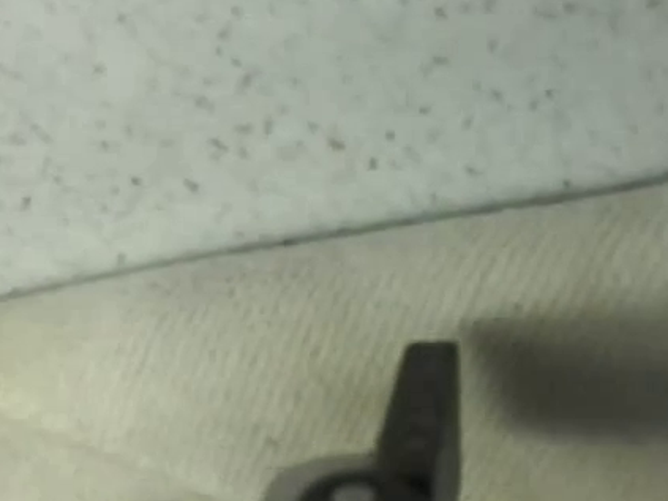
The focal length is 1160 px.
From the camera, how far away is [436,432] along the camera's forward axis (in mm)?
132

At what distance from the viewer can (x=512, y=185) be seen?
0.17 meters

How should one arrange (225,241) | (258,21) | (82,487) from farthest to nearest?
(82,487)
(225,241)
(258,21)

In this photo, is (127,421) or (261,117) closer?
(261,117)

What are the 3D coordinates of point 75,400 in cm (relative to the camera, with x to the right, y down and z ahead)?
(-4.3, 2.5, 20.8)

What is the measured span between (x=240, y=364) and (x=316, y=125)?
4.2 centimetres

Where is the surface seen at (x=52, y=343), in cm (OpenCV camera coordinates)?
(-4.6, 1.5, 20.5)

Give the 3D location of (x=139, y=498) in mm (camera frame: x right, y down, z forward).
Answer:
(-34, 44, 218)

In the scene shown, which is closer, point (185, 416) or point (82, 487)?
point (185, 416)

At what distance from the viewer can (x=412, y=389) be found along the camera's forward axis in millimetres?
142

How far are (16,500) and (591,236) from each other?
129 mm

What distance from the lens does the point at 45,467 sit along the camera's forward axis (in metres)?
0.23

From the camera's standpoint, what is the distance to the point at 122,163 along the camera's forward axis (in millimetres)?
190

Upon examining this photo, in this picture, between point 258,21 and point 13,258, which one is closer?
point 258,21

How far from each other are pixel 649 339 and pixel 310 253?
5.4 centimetres

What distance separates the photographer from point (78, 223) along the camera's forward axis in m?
0.20

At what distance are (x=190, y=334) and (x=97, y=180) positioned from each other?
2.8 cm

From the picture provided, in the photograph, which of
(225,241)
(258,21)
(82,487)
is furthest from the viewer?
(82,487)

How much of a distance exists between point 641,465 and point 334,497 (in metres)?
0.08

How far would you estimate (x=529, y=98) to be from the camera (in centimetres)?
16.1

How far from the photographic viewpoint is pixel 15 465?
22.8 centimetres

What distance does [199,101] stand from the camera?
0.18m
